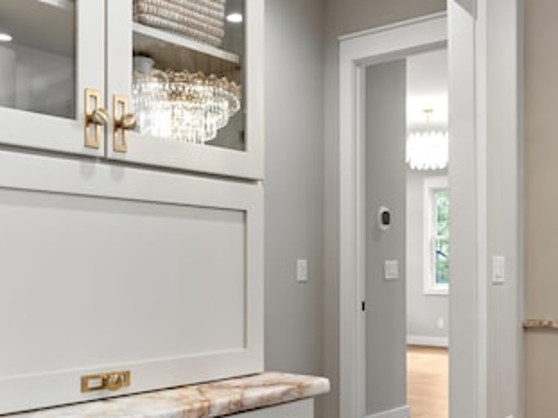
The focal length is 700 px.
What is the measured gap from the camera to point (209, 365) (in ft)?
5.02

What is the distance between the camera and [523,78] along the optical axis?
3465mm

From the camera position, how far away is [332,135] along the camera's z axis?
424 cm

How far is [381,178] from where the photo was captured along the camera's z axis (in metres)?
4.60

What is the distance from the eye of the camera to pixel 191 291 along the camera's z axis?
152 centimetres

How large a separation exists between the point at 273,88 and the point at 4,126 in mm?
2776

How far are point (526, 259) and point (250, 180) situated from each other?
2.18 m

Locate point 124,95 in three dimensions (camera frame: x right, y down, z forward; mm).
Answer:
(-297, -216, 1400)

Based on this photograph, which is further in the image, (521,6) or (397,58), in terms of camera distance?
(397,58)

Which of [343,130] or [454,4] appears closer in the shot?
[454,4]

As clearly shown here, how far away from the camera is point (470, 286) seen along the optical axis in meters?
3.03

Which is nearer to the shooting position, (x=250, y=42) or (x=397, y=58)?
(x=250, y=42)

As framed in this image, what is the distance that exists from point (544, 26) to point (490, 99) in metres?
0.56

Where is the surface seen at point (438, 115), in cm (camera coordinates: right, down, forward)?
(194, -112, 854)

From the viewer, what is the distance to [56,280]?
4.24 feet

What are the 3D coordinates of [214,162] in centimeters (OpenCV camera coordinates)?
(-14, -10, 157)

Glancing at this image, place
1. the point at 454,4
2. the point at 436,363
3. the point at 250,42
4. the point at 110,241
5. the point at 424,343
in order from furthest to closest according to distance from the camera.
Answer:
the point at 424,343 → the point at 436,363 → the point at 454,4 → the point at 250,42 → the point at 110,241

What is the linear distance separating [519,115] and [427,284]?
6.81 metres

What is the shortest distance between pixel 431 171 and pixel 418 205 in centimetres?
53

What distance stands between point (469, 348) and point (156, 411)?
2075mm

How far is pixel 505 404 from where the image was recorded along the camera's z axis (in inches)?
125

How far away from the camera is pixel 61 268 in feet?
4.27

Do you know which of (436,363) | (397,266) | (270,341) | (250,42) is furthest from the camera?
(436,363)
